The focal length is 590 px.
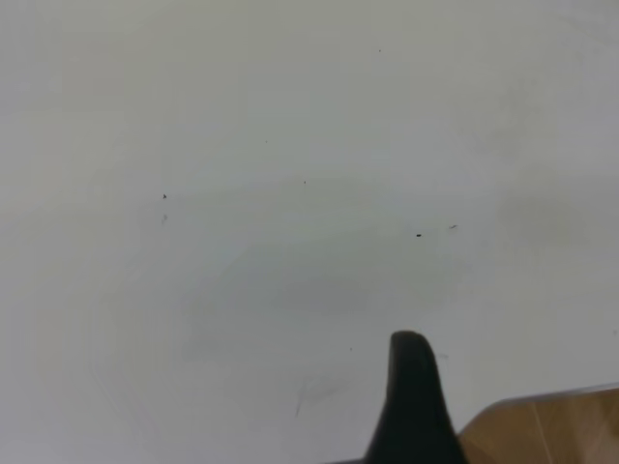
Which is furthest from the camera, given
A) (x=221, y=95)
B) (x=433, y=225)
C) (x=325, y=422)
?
(x=221, y=95)

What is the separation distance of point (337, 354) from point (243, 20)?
0.348 metres

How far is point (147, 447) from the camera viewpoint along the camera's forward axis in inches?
16.13

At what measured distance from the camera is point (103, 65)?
0.569 metres

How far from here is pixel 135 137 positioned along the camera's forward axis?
1.735ft

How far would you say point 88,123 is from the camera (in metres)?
0.538

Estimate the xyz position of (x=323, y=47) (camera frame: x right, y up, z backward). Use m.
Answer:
(0.007, 0.183, -0.568)

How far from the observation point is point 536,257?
46.3cm

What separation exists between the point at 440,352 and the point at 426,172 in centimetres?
15.5

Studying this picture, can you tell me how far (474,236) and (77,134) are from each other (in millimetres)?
355

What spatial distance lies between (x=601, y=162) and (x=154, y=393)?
40.0cm

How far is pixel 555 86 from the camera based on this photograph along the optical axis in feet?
1.757

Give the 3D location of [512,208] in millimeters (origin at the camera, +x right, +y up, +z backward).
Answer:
(159, 25, -483)

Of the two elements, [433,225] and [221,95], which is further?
[221,95]

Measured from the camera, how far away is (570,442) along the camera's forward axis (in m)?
0.404

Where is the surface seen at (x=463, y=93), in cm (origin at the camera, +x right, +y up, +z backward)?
(13.3, 13.2, -53.7)

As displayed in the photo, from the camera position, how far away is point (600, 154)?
0.502 m

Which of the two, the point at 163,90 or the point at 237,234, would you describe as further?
the point at 163,90

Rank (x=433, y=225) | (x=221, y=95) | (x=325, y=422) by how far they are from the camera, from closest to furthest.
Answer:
(x=325, y=422), (x=433, y=225), (x=221, y=95)

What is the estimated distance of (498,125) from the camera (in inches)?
20.46

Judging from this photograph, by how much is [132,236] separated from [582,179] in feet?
1.220

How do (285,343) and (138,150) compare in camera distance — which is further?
(138,150)

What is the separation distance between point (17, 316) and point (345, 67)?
352 mm
